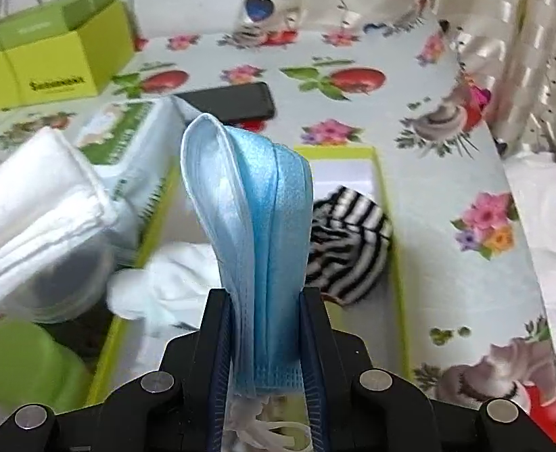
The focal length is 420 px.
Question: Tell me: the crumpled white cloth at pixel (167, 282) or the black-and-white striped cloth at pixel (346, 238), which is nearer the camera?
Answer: The crumpled white cloth.

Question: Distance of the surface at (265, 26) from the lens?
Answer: Approx. 55.8 centimeters.

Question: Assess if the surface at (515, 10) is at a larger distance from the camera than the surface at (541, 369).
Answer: Yes.

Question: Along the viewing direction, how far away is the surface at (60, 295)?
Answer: Approx. 20.0 centimeters.

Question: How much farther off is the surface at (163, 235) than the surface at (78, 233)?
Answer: Approx. 13.9 centimeters.

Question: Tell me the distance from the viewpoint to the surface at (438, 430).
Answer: Approx. 7.1 centimeters.

